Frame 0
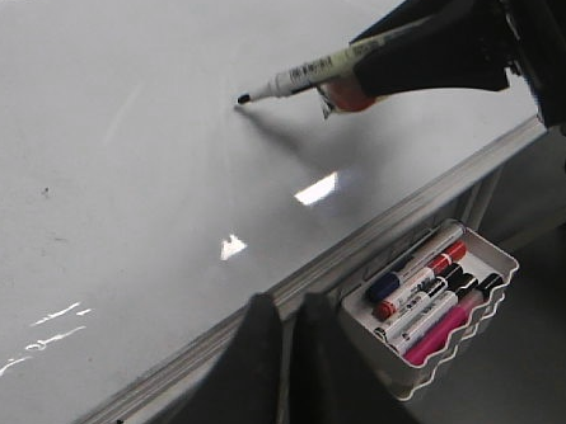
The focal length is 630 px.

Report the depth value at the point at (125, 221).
28.6 centimeters
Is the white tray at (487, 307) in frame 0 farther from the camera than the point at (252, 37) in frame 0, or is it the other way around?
the white tray at (487, 307) in frame 0
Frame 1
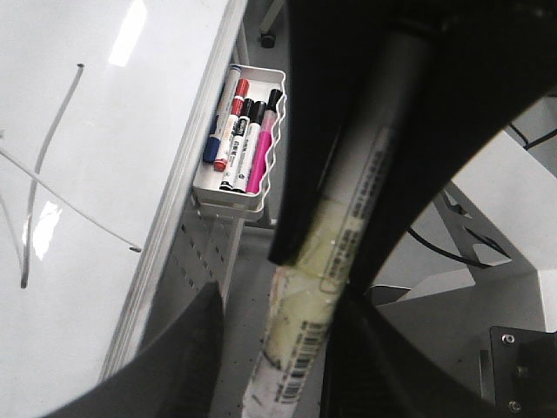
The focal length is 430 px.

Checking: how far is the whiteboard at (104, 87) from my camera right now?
31.7 centimeters
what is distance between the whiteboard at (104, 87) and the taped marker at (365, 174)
28.0 centimeters
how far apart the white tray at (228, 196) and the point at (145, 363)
43.8 centimeters
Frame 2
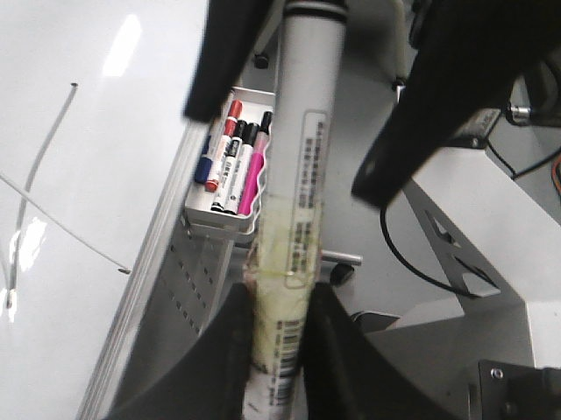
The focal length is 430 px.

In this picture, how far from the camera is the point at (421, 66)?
9.1 centimeters
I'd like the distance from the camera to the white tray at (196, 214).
51.7 centimeters
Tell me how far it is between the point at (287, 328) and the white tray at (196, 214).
42.8 centimeters
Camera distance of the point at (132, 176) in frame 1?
31.3 centimeters
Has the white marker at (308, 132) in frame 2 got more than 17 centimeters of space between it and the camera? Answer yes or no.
no
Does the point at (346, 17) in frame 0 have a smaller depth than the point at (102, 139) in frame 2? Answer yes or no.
no
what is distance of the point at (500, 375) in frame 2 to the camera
33.4 centimeters
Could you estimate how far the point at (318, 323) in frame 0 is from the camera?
10.0 centimeters
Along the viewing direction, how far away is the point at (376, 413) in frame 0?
7.7 centimeters
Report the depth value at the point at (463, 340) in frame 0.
58.9 centimeters
